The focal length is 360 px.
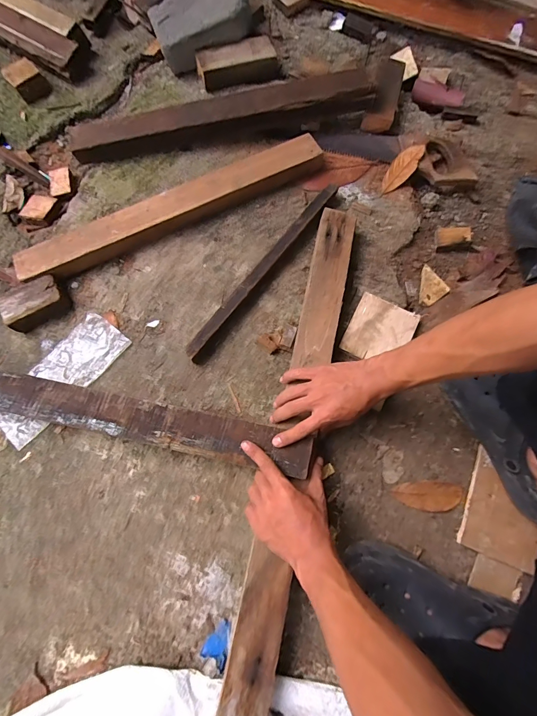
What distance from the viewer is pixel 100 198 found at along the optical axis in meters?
0.676

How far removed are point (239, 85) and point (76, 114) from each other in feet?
1.117

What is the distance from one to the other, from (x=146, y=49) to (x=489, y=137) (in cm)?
73.3

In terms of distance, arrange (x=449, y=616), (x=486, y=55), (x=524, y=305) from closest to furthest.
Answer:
(x=524, y=305) < (x=449, y=616) < (x=486, y=55)

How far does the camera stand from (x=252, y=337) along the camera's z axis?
23.84 inches

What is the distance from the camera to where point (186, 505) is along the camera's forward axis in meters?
0.541

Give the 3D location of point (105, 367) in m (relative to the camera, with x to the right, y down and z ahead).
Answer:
(-0.268, 0.016, 0.595)

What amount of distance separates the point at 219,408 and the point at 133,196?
1.416 feet

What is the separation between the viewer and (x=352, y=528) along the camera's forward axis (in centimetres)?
54.1

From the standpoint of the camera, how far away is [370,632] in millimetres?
299

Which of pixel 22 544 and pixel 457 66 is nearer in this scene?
pixel 22 544

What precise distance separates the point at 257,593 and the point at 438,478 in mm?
312

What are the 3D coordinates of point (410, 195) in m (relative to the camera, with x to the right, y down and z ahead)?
(0.270, -0.309, 0.683)

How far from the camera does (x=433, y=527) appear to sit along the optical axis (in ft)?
1.763

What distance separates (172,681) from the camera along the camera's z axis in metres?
0.468

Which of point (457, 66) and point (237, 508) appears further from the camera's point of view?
point (457, 66)

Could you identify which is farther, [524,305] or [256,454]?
[256,454]

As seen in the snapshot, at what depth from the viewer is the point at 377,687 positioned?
0.253m

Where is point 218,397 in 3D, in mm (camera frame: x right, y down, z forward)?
(-81, 64, 585)

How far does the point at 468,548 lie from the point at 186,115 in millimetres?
839

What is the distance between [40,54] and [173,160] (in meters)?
0.354

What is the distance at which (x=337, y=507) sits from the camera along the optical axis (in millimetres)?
545

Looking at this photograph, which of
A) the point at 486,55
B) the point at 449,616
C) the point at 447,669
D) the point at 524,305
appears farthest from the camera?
the point at 486,55
